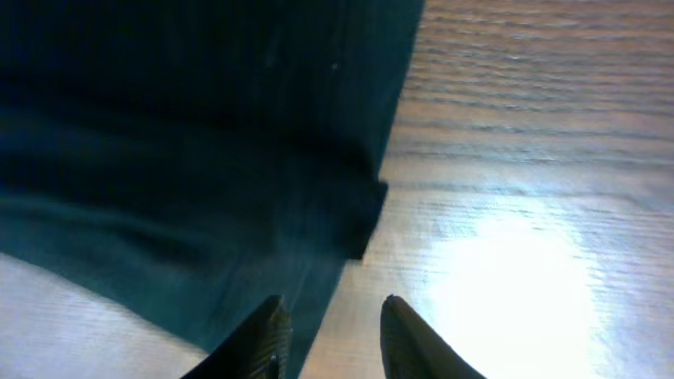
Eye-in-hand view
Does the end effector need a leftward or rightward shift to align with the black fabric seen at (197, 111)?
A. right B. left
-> B
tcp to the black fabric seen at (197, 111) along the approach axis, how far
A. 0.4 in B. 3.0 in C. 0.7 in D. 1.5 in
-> D
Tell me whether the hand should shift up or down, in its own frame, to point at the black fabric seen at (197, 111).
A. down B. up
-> B
